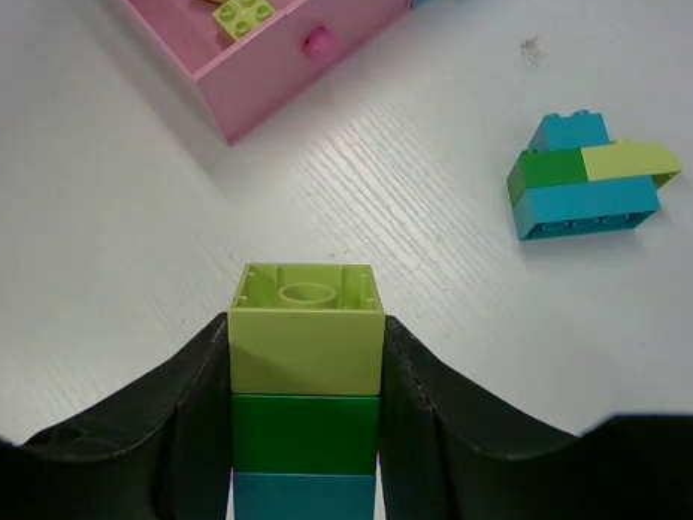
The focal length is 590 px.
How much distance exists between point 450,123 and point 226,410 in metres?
0.272

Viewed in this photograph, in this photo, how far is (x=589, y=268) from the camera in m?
0.326

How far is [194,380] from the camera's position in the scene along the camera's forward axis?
0.098m

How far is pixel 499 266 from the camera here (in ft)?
1.076

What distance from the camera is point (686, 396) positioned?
12.07 inches

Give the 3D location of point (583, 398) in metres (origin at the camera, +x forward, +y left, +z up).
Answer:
(0.308, -0.120, -0.070)

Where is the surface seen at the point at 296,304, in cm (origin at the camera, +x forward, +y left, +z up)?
(13.2, 1.1, -1.0)

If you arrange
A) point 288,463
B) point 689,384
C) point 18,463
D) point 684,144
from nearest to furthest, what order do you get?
point 18,463 < point 288,463 < point 689,384 < point 684,144

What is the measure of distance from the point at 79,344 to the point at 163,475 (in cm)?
28.2

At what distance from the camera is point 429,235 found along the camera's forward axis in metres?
0.334

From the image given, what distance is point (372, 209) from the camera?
33.9 centimetres

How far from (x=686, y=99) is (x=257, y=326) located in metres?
0.334

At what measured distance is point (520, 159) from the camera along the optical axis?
31.4cm

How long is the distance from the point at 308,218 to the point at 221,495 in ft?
0.773

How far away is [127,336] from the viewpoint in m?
0.324

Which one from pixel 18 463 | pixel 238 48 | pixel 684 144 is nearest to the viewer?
pixel 18 463

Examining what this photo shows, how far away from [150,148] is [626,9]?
1.007 ft

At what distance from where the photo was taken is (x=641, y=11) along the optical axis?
368mm

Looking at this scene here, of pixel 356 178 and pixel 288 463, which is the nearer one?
pixel 288 463

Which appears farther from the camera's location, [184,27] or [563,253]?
[184,27]

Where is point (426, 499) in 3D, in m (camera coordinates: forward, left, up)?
(0.075, -0.010, -0.030)

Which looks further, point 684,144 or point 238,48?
point 684,144

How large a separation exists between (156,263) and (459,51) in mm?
225
